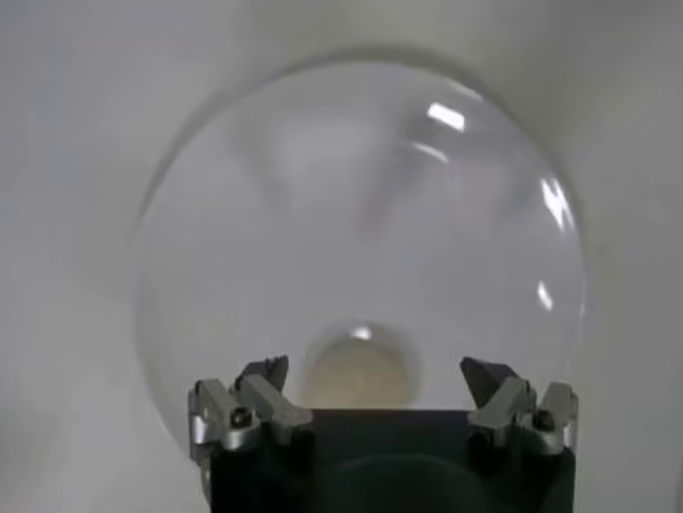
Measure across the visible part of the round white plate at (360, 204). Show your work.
True size ≈ 31.4 cm
Edges: (140, 270), (570, 212)
Apparent size = √((570 − 140)² + (270 − 212)²) = 434 px
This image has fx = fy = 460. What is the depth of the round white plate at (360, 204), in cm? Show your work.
Depth = focal length × true size ÷ apparent size = 460 × 31.4 ÷ 434 = 33.3 cm
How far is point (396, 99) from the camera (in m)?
0.32
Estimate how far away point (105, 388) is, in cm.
31.7
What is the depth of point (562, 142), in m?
0.35
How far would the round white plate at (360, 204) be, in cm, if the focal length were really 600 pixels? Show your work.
Depth = focal length × true size ÷ apparent size = 600 × 31.4 ÷ 434 = 43.4 cm
